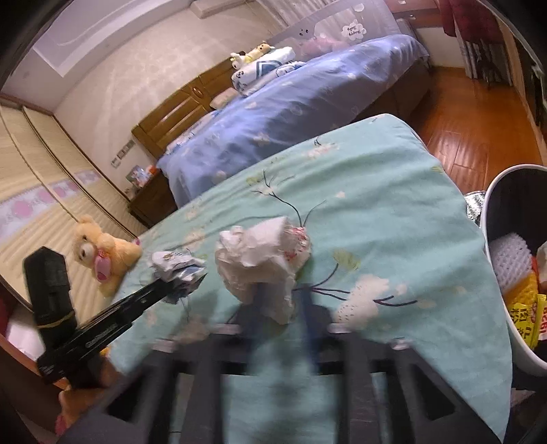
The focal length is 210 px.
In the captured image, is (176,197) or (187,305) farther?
(176,197)

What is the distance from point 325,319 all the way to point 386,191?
123mm

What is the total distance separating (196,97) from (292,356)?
102.25 inches

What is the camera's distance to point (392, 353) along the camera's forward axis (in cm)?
7.2

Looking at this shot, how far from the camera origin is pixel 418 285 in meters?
0.102

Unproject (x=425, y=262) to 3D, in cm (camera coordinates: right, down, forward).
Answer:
(9.3, 1.8, 10.9)

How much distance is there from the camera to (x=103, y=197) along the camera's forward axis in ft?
4.543

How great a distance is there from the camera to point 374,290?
0.390 feet

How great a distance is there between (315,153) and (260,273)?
0.203 m

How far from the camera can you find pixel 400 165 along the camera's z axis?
16.9 centimetres

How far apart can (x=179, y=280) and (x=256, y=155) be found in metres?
0.408

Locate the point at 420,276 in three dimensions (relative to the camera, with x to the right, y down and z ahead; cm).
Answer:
(8.6, 2.5, 10.5)

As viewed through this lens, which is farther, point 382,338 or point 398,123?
point 398,123

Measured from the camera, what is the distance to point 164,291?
184 mm

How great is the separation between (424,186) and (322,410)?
0.590 feet

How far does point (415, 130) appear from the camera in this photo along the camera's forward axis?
2.870ft

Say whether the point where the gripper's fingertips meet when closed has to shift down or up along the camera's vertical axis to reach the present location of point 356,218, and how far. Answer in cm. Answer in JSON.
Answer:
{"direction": "up", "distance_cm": 5.0}

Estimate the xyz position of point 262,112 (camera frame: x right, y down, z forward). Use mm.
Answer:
(-43, -339, 514)

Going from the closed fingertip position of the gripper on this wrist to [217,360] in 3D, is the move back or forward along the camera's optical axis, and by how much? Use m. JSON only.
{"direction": "back", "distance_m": 0.055}

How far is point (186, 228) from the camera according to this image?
36.7cm

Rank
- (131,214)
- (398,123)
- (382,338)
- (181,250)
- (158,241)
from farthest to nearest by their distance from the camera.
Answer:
1. (131,214)
2. (158,241)
3. (181,250)
4. (398,123)
5. (382,338)

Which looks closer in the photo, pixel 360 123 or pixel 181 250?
pixel 360 123

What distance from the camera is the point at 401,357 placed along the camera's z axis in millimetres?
68

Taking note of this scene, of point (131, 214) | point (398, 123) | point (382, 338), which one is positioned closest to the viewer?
point (382, 338)

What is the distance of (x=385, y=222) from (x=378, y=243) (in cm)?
1.9

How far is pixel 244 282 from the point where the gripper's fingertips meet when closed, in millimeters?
23

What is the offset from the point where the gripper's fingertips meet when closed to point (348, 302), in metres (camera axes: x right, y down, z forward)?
(0.044, 0.006, -0.004)
